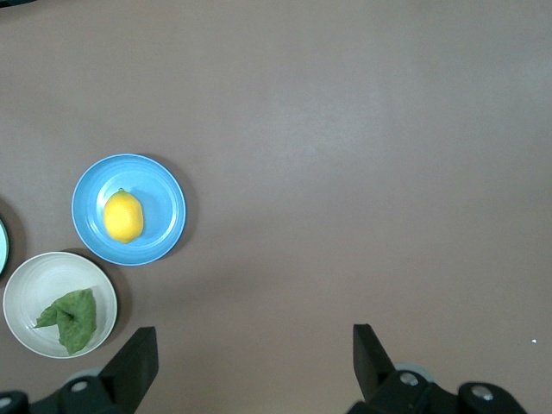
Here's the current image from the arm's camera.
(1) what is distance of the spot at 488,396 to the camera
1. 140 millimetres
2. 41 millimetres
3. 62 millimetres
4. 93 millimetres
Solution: 4
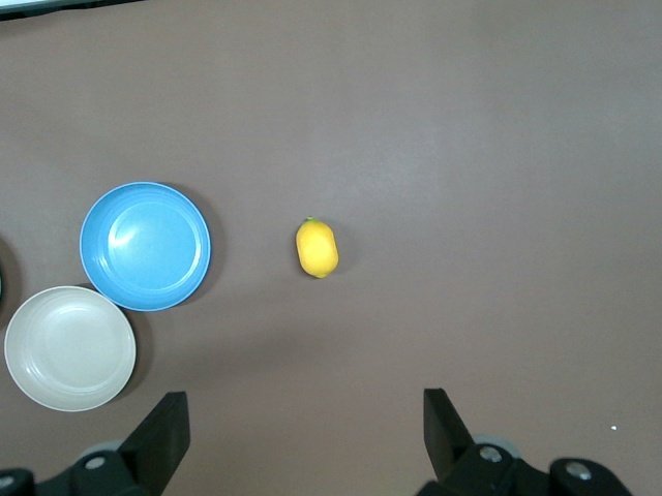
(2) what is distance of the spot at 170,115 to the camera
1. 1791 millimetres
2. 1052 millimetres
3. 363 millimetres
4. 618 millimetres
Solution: 4
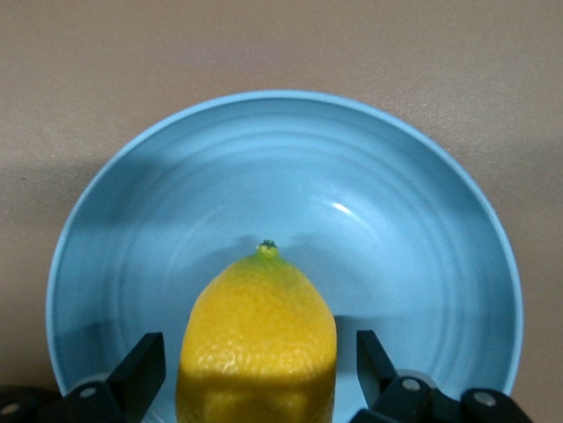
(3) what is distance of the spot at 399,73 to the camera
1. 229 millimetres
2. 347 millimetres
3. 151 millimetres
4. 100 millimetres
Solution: 3
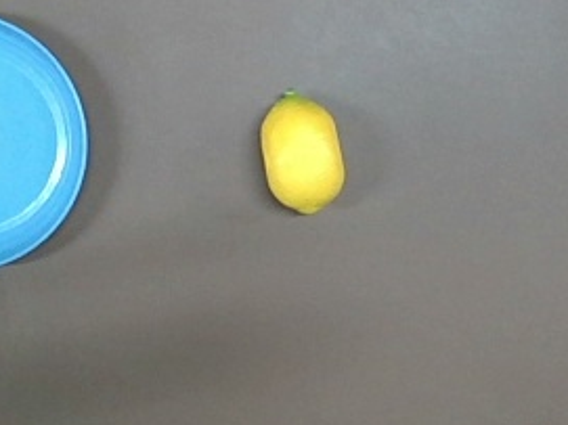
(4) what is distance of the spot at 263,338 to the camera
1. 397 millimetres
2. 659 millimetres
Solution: 2
